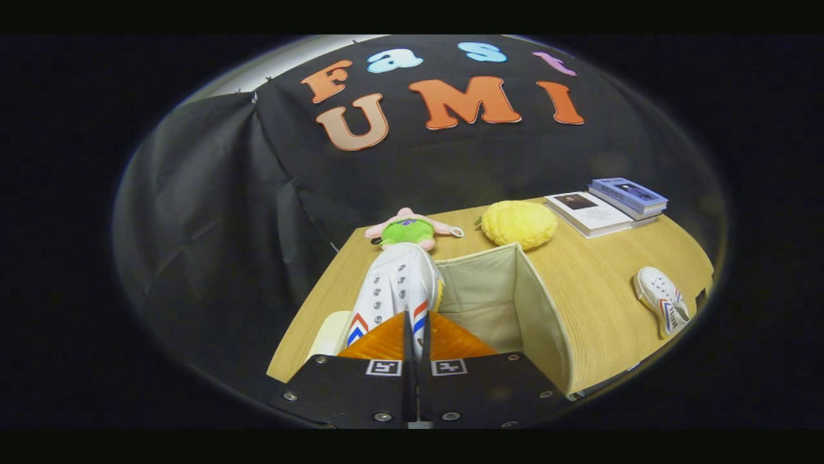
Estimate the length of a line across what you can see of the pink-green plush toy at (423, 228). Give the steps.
True size ≈ 25.0 cm
Opposite edges: (370, 227), (462, 230)
Size in the image = √((462 - 370)² + (230 - 227)²) = 92 px
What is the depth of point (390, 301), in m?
0.137
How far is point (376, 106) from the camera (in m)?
0.512
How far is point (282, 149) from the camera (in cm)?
58.2
